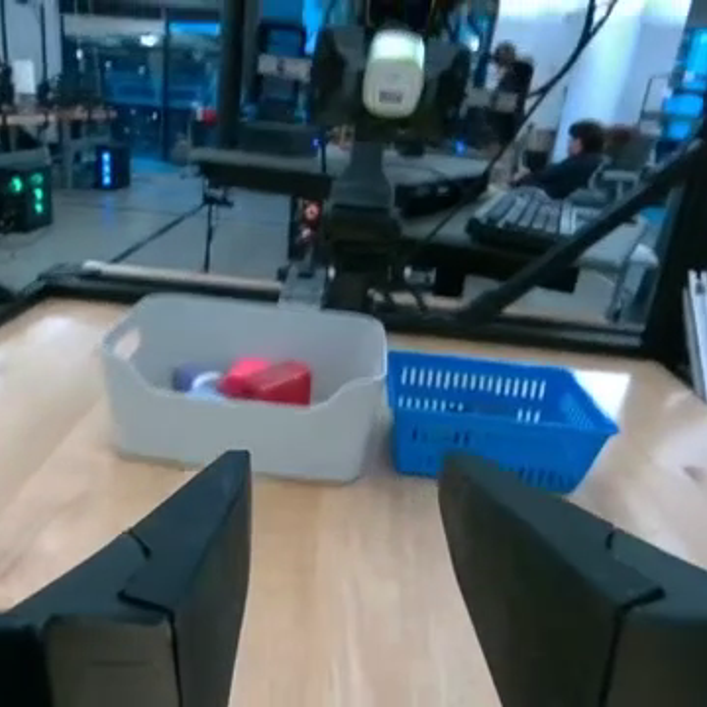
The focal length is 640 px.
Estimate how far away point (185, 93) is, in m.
4.871
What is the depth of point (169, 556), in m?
0.068
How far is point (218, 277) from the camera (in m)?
0.849
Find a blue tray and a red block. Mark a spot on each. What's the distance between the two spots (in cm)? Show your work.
Blue tray: pixel (511, 425), depth ≈ 41.8 cm
Red block: pixel (281, 383), depth ≈ 47.3 cm
Difference across the image ≈ 15.3 cm
Depth difference = 47.3 − 41.8 = 5.5 cm
Total distance = √(difference across the image² + depth difference²) = √(15.3² + 5.5²) = 16.3 cm
